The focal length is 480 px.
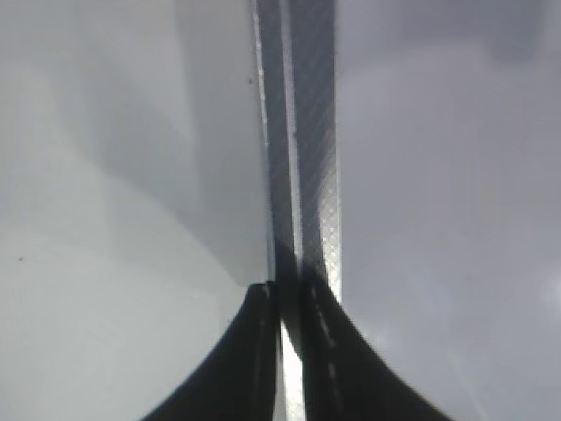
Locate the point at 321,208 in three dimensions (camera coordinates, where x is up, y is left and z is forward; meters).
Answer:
(0.000, -0.010, 0.112)

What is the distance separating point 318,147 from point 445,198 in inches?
1.33

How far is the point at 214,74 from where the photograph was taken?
9.9 cm

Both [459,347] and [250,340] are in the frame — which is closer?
[250,340]

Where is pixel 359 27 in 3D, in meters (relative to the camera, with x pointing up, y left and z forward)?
(0.036, -0.016, 0.095)

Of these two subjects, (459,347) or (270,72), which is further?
(459,347)

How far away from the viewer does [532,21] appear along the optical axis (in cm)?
10.0

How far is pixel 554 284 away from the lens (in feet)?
0.432

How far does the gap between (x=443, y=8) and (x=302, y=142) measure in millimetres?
38

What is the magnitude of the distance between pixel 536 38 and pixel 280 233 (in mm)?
69

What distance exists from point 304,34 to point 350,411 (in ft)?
0.223

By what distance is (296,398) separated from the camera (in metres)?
0.144

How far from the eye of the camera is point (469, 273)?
0.126 meters

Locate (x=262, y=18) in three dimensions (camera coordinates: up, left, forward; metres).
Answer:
(0.037, 0.003, 0.093)

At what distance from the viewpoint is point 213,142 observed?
0.350ft

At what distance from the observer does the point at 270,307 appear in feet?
0.340

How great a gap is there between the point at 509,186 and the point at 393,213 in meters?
0.028

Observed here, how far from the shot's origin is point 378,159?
0.108m

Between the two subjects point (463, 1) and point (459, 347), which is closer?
point (463, 1)

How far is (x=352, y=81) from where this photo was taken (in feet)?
0.327
